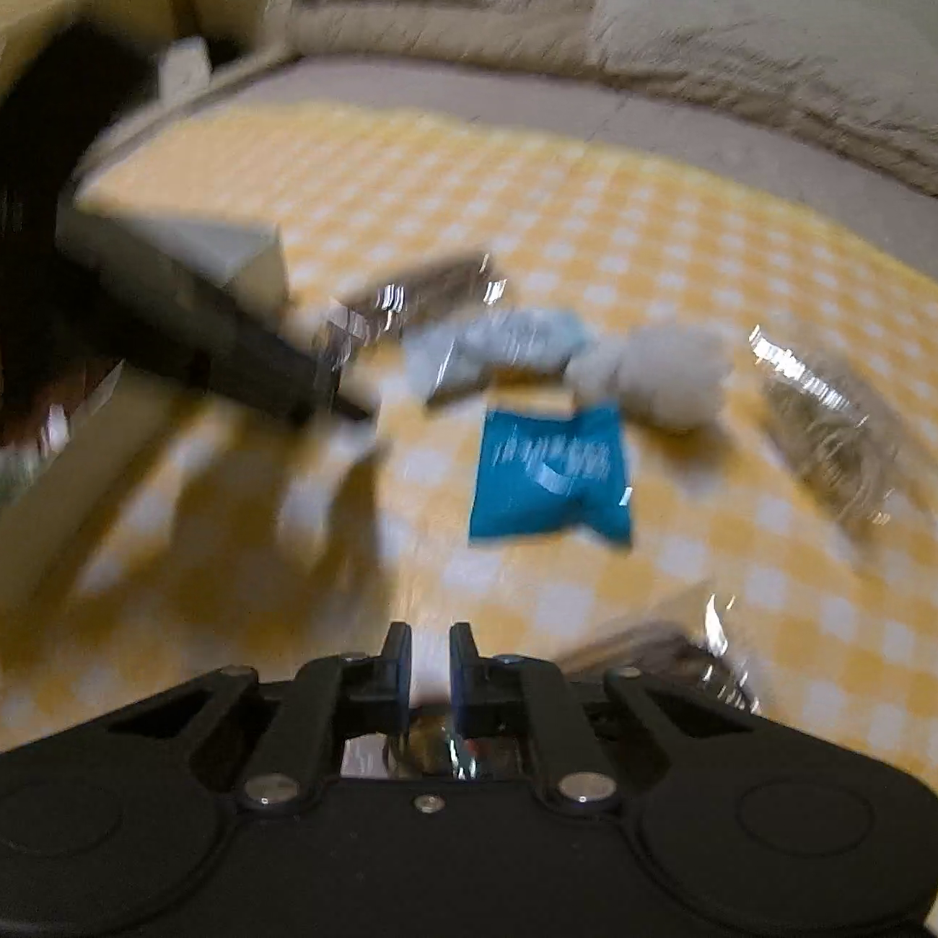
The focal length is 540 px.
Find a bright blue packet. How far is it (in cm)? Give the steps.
Position in the image: (549, 473)
Opposite edges: (476, 474), (630, 474)
Apparent span = 630 − 476 = 154 px
Physical span ≈ 6.4 cm
Depth = focal length × physical span ÷ apparent span = 540 × 6.4 ÷ 154 = 22.4 cm
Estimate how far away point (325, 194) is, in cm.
39.9
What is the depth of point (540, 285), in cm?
30.7
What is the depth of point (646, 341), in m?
0.22
